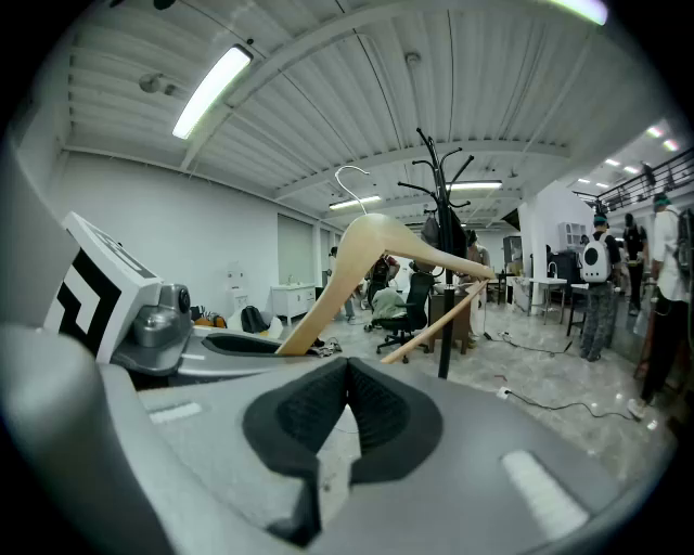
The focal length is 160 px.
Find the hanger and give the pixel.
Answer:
[369,249]

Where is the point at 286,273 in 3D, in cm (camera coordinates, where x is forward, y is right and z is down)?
(398.2, -154.2, -7.4)

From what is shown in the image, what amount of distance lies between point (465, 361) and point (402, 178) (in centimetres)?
343.5

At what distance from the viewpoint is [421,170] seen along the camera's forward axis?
2.718 m

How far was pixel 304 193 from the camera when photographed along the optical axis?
3492 mm

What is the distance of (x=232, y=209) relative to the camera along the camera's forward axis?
2621mm

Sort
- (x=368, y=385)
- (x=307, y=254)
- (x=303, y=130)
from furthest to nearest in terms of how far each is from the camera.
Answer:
(x=307, y=254) → (x=303, y=130) → (x=368, y=385)

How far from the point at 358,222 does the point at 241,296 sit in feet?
10.016

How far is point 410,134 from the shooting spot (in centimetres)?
182.9

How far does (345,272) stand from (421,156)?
9.378 feet

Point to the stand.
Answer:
(442,271)

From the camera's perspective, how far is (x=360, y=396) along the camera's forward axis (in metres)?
0.090

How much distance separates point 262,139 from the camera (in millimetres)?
1683

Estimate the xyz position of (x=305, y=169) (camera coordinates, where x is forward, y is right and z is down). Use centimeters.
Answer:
(265.7, -78.7, -197.5)

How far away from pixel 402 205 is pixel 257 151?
3.547m

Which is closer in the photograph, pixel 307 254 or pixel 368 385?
pixel 368 385

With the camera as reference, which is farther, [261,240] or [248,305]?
[261,240]

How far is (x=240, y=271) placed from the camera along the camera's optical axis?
263.0 centimetres

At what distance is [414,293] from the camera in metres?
2.127
